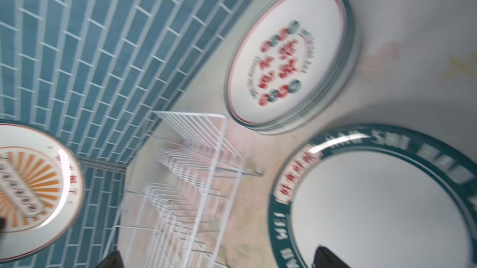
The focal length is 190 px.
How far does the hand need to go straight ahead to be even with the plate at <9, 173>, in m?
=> 0.160 meters
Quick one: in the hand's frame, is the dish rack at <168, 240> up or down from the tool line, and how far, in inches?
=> 12.9 inches down
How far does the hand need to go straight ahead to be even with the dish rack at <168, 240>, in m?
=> 0.278 meters
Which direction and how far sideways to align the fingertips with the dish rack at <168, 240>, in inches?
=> 4.6 inches to the left
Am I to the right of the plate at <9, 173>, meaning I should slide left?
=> yes
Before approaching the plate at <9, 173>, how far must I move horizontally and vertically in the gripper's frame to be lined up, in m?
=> 0.277 meters to the left and 0.059 meters down
